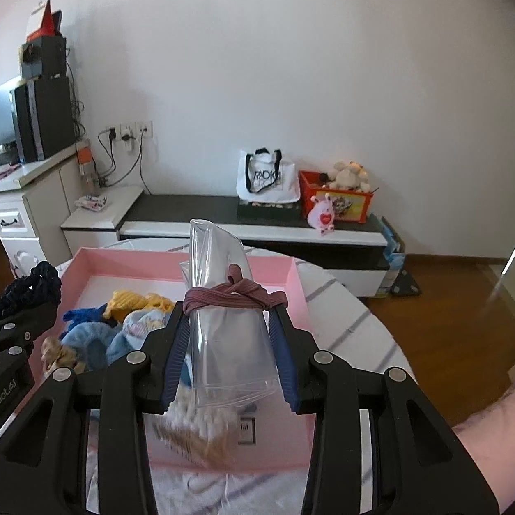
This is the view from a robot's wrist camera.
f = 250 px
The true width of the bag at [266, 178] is 28 cm.
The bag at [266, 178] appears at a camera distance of 114 cm.
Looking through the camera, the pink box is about 18 cm away.
